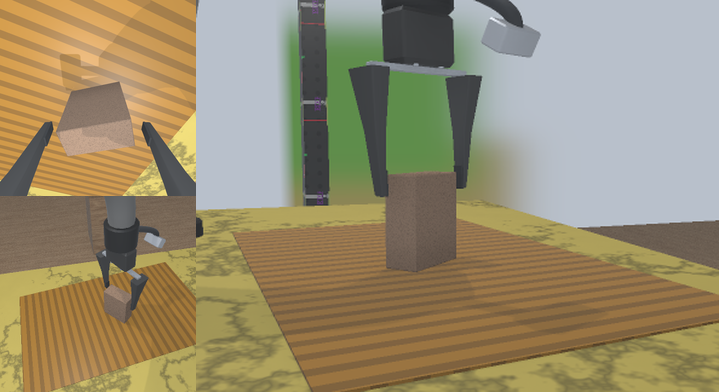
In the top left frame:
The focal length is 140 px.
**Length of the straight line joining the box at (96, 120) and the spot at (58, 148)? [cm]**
18.0 centimetres

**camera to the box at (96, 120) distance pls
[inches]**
5.7 inches

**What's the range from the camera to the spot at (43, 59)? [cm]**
20.3 centimetres

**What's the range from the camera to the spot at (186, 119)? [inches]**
9.9 inches

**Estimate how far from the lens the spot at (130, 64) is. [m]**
0.205 metres

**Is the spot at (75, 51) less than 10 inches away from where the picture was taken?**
yes

